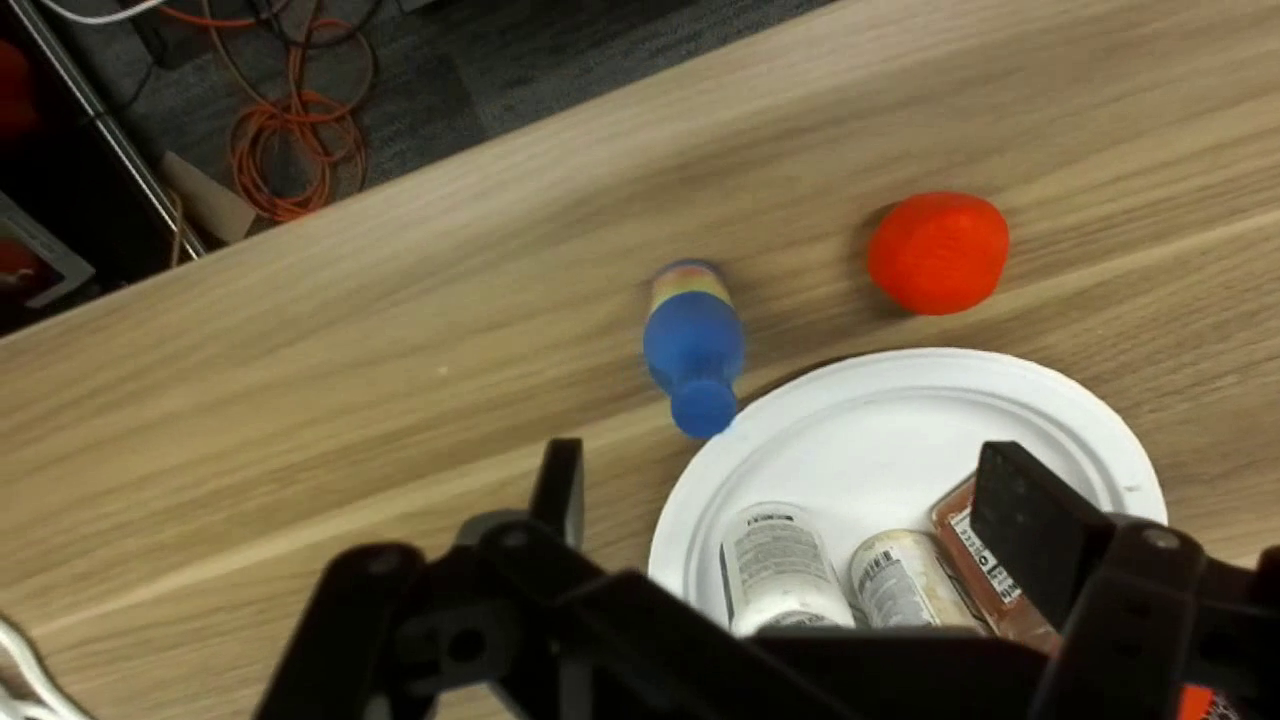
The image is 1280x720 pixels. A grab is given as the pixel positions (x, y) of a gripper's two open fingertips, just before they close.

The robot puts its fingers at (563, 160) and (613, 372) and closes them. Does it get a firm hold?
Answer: No

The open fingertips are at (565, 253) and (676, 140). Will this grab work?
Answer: No

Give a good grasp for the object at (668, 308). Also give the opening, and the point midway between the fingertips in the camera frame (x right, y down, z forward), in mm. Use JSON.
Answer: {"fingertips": [[628, 363], [767, 347]], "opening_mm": 41, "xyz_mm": [16, -3, 214]}

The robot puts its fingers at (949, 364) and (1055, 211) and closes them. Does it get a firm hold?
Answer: No

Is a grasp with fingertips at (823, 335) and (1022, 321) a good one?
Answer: No

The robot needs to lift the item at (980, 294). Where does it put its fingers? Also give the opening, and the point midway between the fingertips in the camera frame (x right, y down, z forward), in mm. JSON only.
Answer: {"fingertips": [[872, 321], [981, 165]], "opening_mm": 66, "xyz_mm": [103, -43, 268]}

